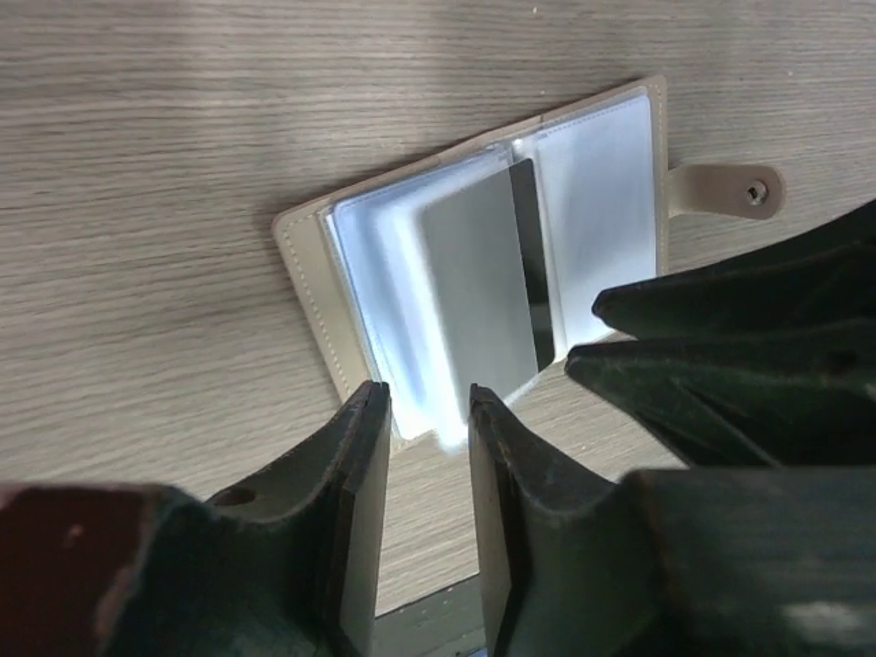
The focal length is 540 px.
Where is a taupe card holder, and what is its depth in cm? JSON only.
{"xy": [452, 273], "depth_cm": 18.2}
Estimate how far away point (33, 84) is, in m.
0.13
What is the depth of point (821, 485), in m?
0.03
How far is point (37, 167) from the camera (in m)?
0.13
